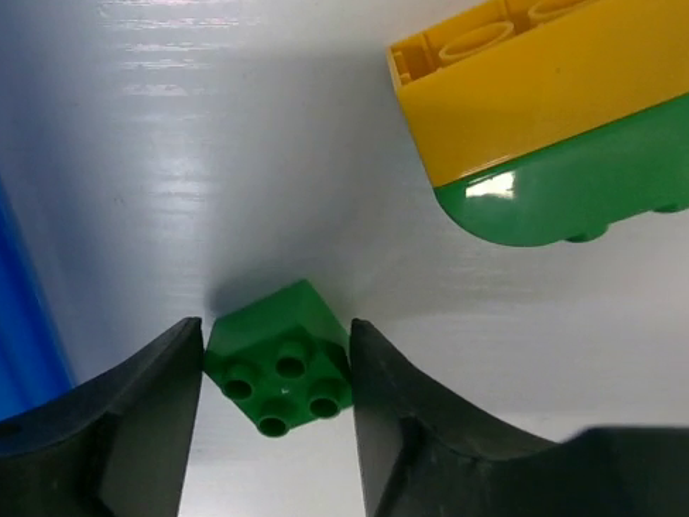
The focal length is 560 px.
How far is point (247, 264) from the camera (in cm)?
14.8
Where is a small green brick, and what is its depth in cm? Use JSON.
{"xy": [283, 377], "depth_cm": 13.7}
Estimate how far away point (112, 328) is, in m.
0.164
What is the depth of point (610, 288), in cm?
14.3
